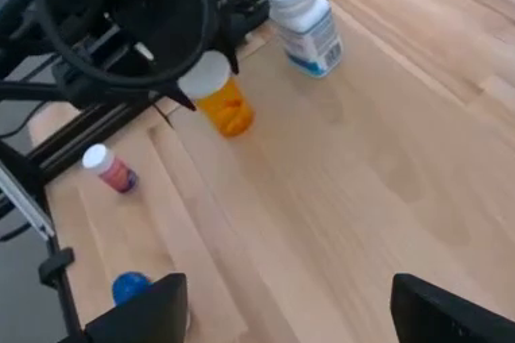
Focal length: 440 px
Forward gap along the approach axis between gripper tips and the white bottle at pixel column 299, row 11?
28.3 centimetres
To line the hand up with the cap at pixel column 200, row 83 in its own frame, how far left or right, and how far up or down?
left by 5.2 centimetres, then up by 3.1 centimetres
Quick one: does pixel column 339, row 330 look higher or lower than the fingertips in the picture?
lower
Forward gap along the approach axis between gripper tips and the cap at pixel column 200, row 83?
27.5 centimetres
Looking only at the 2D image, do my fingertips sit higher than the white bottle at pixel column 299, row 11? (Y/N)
N
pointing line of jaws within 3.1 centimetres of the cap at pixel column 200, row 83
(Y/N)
N
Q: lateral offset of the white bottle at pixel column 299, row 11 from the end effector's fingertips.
right by 2.7 centimetres
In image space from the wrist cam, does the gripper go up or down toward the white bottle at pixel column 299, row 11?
up
